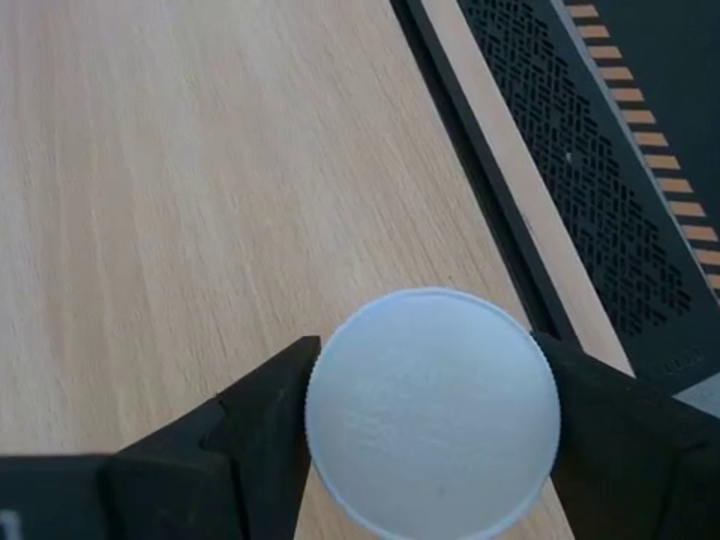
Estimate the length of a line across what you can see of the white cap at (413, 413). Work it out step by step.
True span ≈ 4.3 cm
Opposite edges: (306, 413), (558, 413)
Span in the image = 558 - 306 = 252 px
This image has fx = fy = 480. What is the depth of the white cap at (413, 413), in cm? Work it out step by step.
Depth = focal length × true span / span in the image = 480 × 4.3 / 252 = 8.2 cm
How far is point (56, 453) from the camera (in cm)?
13.9
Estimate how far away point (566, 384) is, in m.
0.083
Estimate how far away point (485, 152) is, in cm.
17.9
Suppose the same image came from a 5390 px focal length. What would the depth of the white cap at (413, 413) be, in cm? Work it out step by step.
Depth = focal length × true span / span in the image = 5390 × 4.3 / 252 = 92.0 cm
